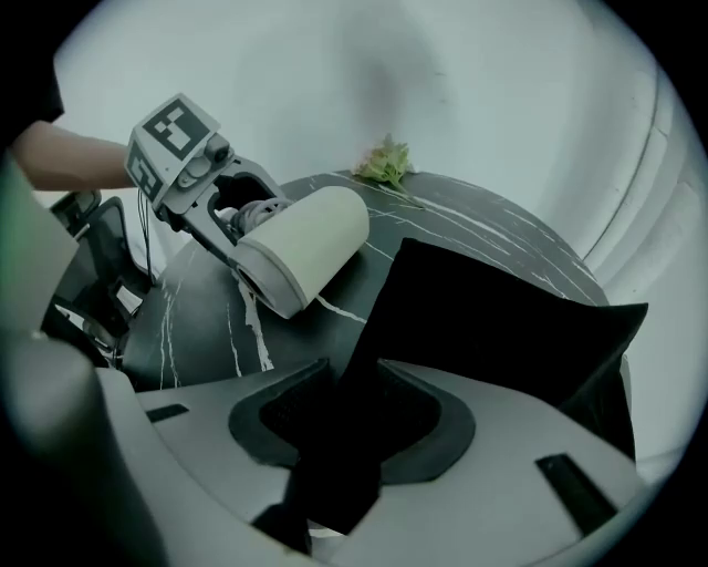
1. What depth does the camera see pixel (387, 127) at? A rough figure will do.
The camera is 0.35m from pixel (387, 127).
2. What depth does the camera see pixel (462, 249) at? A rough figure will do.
The camera is 0.19m from pixel (462, 249).
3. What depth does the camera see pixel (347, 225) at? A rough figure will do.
The camera is 0.14m from pixel (347, 225).
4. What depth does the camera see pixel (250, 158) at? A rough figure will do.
The camera is 0.38m from pixel (250, 158).
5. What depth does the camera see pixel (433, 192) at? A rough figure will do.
The camera is 0.31m from pixel (433, 192).
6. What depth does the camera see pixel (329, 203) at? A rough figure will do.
The camera is 0.13m from pixel (329, 203).
